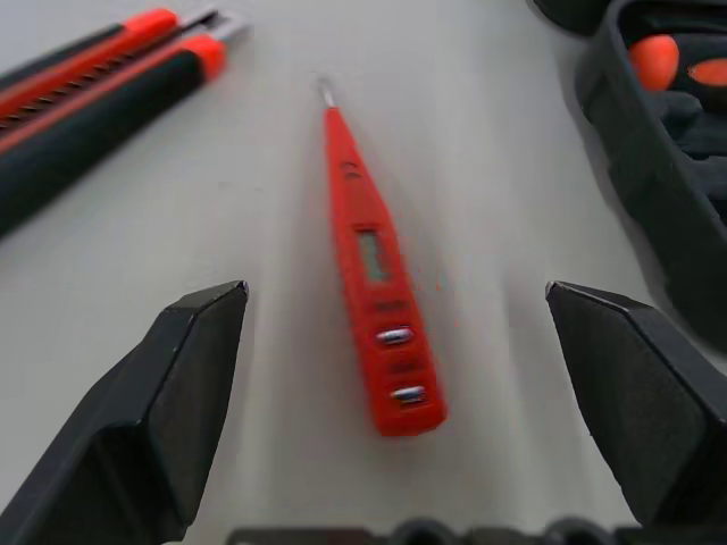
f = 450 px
[INFO] range to the slim orange plastic tester pen: 11.1 cm.
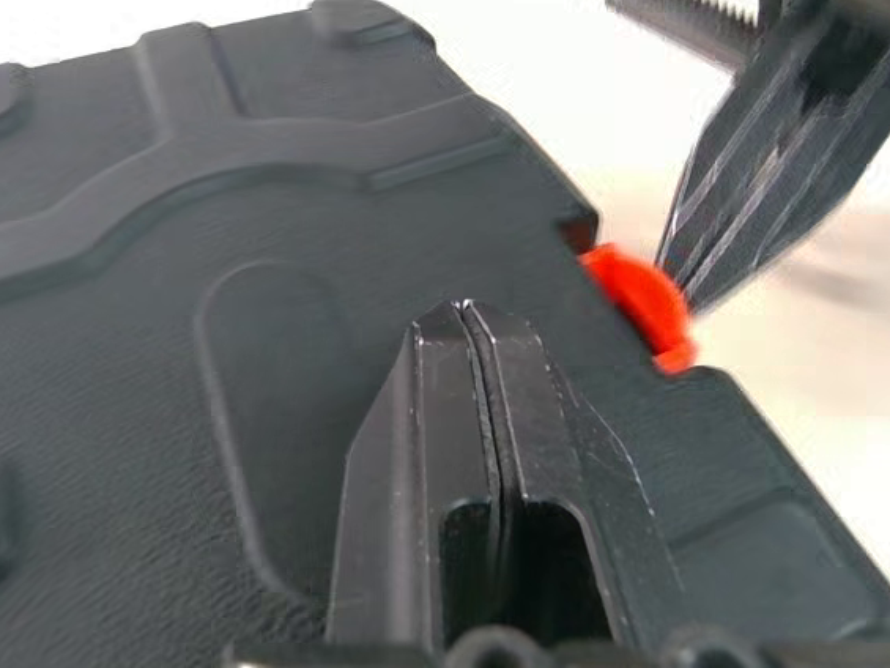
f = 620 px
[INFO] range to the latch: 11.6 cm.
